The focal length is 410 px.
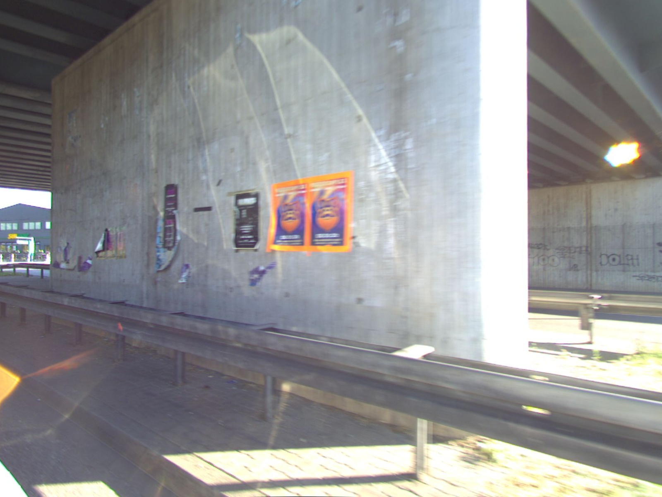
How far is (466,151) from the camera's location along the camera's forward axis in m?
3.02

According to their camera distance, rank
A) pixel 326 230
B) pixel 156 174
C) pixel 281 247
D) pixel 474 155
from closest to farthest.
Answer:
pixel 474 155 < pixel 326 230 < pixel 281 247 < pixel 156 174

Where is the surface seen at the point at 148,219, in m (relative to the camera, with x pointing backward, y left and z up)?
(-5.55, 2.51, 0.39)

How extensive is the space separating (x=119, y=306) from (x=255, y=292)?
2.98 metres

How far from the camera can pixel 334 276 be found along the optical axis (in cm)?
359

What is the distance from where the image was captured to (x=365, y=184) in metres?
3.40

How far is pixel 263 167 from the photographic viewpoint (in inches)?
163

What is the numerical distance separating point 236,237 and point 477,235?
2.48m

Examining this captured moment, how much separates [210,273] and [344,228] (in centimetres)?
190

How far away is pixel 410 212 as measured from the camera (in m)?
3.18

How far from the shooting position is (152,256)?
5501 mm

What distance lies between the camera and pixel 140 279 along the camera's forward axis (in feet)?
18.3

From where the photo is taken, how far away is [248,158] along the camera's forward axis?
14.1 feet

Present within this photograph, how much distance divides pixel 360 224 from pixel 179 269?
2.67 m

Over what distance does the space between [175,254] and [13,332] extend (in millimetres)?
4074

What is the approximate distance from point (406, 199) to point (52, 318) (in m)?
7.60

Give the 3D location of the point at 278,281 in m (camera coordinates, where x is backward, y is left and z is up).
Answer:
(-4.00, 0.51, -0.31)

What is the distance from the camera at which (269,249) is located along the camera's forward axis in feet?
13.1

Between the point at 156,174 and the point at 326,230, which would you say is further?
the point at 156,174

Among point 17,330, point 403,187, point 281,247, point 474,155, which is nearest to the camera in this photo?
point 474,155

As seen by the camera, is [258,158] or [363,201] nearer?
[363,201]

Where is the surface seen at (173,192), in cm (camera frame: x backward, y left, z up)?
(-512, 200, 69)

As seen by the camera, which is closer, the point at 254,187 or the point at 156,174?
the point at 254,187
